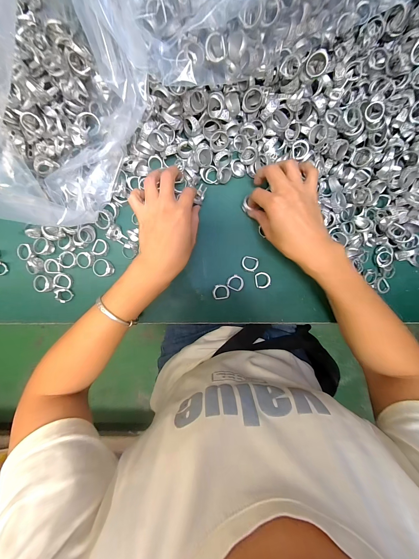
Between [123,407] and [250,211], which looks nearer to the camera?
[250,211]

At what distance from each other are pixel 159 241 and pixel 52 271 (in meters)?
0.184

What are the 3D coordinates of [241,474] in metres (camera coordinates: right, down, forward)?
(0.027, 0.160, 0.190)

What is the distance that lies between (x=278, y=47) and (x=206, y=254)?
0.834 feet

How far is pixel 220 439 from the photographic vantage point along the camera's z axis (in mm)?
208

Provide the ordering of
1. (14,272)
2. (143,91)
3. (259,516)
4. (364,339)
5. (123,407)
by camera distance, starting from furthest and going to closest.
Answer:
1. (123,407)
2. (14,272)
3. (364,339)
4. (143,91)
5. (259,516)

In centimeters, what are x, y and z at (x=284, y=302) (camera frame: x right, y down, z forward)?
(11.2, 3.4, 34.2)

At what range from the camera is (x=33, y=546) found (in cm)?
15.8

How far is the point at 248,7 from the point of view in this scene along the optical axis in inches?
9.55

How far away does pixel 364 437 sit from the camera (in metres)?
0.217

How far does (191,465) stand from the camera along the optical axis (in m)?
0.191

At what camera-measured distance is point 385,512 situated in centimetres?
16.9

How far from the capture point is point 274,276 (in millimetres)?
336

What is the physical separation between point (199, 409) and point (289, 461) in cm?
9.1

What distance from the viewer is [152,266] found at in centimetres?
26.9

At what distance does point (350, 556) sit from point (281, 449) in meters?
0.068

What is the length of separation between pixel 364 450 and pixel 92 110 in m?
0.496

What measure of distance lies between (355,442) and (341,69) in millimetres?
423

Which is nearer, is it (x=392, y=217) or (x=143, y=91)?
(x=143, y=91)

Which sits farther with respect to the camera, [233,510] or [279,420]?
[279,420]

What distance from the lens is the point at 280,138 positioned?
32.9cm

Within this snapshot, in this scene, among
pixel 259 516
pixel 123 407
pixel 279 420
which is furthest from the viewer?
pixel 123 407

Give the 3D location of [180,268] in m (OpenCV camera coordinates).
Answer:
(-0.035, -0.013, 0.286)
